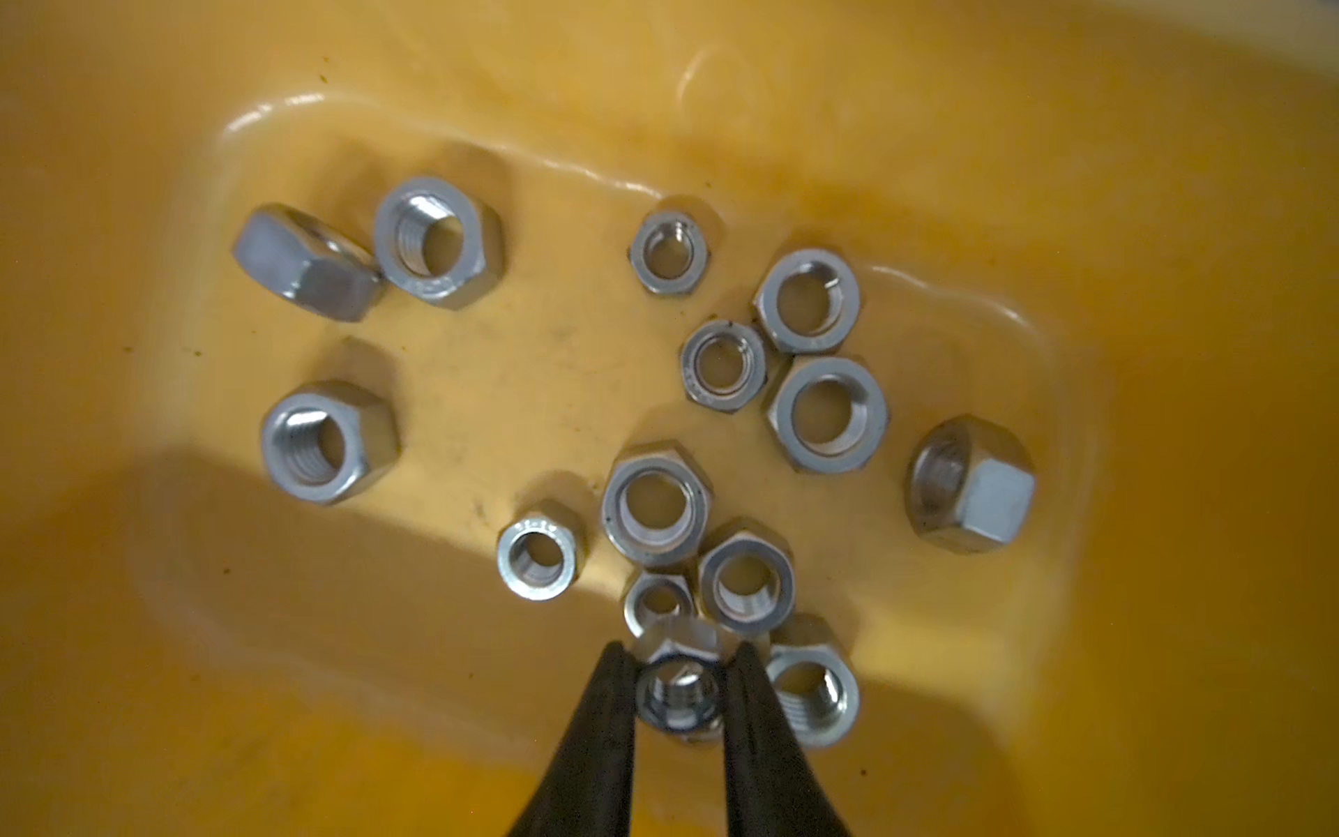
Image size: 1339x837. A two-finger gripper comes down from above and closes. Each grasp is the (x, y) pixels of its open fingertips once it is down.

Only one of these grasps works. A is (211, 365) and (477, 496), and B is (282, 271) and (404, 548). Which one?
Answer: A

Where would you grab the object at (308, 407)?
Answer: [[215, 486], [473, 393]]

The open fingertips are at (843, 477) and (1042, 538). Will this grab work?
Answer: Yes

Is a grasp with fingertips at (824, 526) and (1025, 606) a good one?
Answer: No

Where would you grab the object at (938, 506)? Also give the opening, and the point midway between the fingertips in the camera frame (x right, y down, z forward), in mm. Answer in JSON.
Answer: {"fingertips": [[872, 448], [1032, 509]], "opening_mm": 38, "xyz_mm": [62, 15, 104]}

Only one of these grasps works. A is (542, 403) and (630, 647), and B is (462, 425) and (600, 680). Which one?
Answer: B

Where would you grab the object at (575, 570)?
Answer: [[492, 428], [598, 662]]

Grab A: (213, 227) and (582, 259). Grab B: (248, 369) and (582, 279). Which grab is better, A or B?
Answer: A

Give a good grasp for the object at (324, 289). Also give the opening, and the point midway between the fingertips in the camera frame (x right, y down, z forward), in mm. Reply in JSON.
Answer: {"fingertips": [[229, 296], [567, 215]], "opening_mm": 82, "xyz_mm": [-63, -32, 106]}

